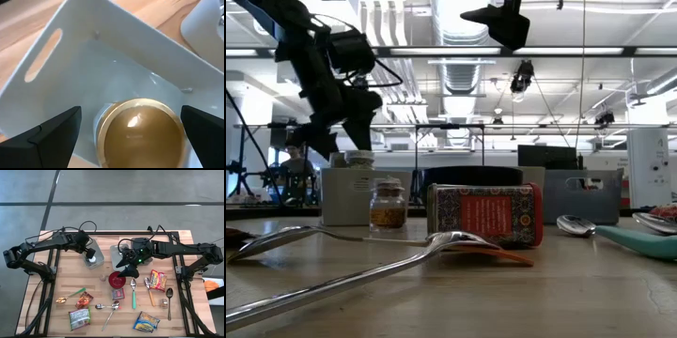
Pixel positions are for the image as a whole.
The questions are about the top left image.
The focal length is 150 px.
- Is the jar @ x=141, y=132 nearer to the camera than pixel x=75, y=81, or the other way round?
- The jar @ x=141, y=132 is in front.
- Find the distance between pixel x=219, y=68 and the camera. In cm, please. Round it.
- Approximately 21 centimetres.
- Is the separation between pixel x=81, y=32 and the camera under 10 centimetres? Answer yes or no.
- No.
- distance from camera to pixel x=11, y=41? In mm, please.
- It's roughly 196 millimetres from the lens.
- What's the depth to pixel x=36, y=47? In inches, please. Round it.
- The depth is 5 inches.
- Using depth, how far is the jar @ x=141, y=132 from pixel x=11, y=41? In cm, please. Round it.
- Roughly 20 centimetres in a straight line.
